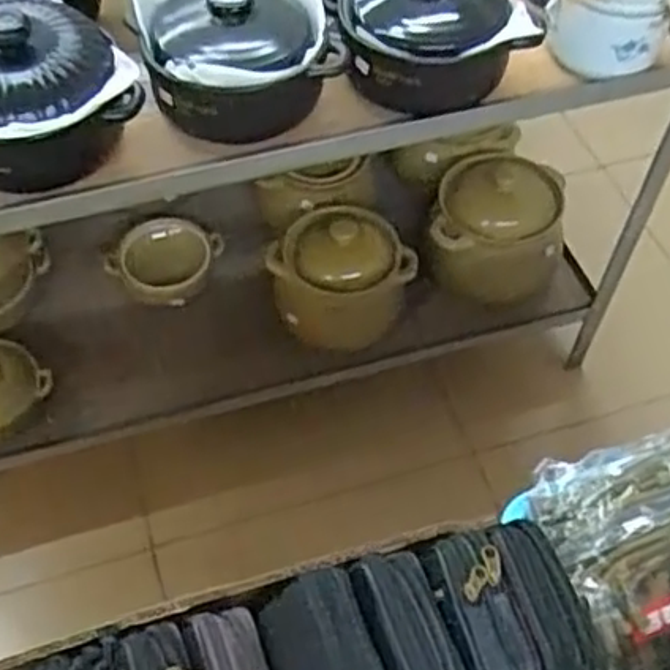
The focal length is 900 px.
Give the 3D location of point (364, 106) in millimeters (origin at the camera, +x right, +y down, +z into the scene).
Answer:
(38, -299, 1171)

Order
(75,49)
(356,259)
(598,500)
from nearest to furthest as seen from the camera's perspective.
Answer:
(598,500)
(75,49)
(356,259)

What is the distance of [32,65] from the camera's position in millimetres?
1023

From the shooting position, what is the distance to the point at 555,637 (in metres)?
0.59

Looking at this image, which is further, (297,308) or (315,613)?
(297,308)

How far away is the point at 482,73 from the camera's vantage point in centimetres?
114.7

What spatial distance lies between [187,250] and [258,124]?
2.061 feet

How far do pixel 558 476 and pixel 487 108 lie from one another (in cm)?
62.0

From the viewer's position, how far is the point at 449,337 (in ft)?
5.48

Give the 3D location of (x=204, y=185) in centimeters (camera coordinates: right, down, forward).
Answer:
(-16.2, -18.6, 111.2)

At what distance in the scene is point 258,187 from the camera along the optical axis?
1.67 metres

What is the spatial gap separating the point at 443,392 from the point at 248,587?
3.693 feet

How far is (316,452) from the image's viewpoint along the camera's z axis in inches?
66.85

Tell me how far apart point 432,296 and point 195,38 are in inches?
26.76

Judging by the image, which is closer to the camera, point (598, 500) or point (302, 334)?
point (598, 500)

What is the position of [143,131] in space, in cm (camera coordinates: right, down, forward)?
(-24.4, -25.8, 113.1)

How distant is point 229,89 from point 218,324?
674mm

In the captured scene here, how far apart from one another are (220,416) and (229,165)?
1.969 ft

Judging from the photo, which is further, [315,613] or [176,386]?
[176,386]

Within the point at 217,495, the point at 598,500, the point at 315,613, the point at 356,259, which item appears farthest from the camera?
the point at 217,495

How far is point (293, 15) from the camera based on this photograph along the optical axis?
3.607ft

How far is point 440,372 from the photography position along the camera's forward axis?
1700 millimetres

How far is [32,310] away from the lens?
161.5 cm
